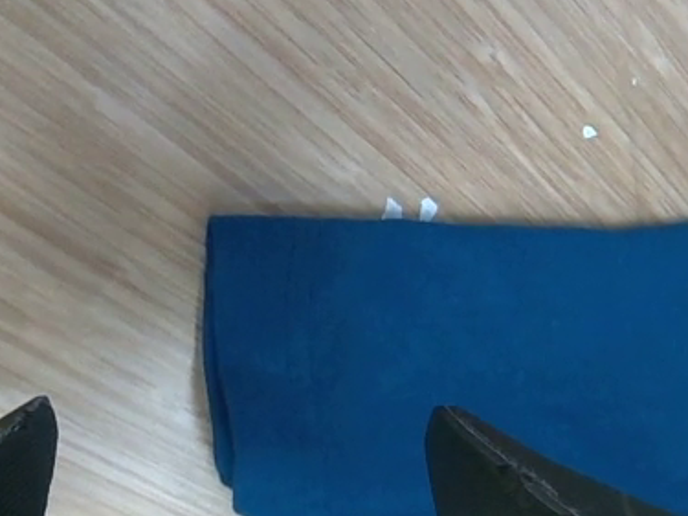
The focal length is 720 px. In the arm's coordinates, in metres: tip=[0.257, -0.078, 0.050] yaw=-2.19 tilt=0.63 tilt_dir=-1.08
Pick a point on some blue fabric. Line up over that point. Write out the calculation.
Blue fabric: at (666, 360)
Spot straight below the gripper: (200, 364)
Offset right in the image ≈ 0.153 m
Offset up in the image ≈ -0.015 m
Image right, in the arm's axes = (cos(yaw), sin(yaw)) = (cos(-2.19), sin(-2.19)) = (-0.580, -0.814)
Image up, in the arm's axes = (-sin(yaw), cos(yaw)) = (0.814, -0.580)
Move = offset right × image right + offset up × image up = 0.153 × (-0.580, -0.814) + (-0.015) × (0.814, -0.580) = (-0.101, -0.116) m
Target = tip + move = (0.257, -0.078) + (-0.101, -0.116) = (0.156, -0.194) m
Length of the move = √((-0.101)² + (-0.116)²) = 0.154 m
Lined up before the move (within 0.02 m)? 0.154 ≥ 0.02, so no
